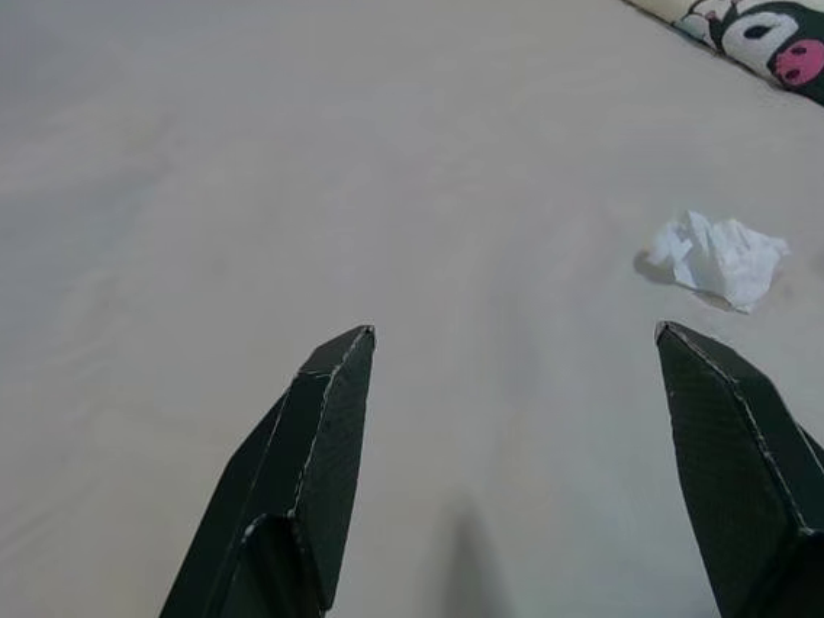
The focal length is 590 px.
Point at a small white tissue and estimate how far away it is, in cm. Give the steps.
Location: (724, 258)
Edges: (661, 231), (771, 279)
Size in pixels = √((771 − 661)² + (279 − 231)²) = 120 px
Physical size ≈ 5.3 cm
Distance = focal length × physical size / size in pixels = 590 × 5.3 / 120 = 26.1 cm
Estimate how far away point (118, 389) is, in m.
0.209
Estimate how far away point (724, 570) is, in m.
0.078
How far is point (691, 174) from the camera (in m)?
0.362
